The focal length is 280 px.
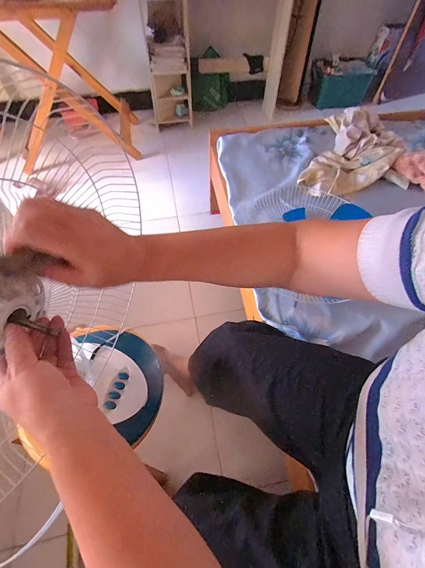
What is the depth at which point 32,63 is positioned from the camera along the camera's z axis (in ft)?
4.30

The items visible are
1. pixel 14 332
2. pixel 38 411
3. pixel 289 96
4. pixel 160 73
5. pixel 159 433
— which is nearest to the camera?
pixel 38 411

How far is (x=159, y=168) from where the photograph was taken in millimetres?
1662

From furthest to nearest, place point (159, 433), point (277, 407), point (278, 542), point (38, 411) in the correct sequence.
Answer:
point (159, 433)
point (277, 407)
point (278, 542)
point (38, 411)

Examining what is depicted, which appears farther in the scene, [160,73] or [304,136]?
[160,73]

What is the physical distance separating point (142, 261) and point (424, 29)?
2762 millimetres

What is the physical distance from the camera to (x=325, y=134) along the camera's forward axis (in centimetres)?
110.7

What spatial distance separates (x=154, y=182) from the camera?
1.69 metres

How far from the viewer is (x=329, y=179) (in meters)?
0.96

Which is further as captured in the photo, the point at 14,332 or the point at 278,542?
the point at 278,542

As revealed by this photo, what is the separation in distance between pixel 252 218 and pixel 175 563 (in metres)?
0.79

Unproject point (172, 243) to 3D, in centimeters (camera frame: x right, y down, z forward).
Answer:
(-4.7, -4.8, 32.9)

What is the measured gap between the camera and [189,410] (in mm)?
1107

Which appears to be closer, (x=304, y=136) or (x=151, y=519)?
(x=151, y=519)

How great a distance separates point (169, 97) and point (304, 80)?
1039mm

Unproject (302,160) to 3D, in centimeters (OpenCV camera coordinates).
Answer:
(32.9, -44.9, 101.9)

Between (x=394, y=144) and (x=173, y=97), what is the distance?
133.0 centimetres

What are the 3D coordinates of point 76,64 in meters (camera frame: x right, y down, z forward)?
(-0.773, -1.242, 1.589)

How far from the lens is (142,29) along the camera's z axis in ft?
4.99

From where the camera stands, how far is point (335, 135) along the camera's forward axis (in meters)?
1.11

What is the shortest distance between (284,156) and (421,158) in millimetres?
452

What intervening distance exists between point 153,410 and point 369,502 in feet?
1.31

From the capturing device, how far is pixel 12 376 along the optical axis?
23.4 centimetres
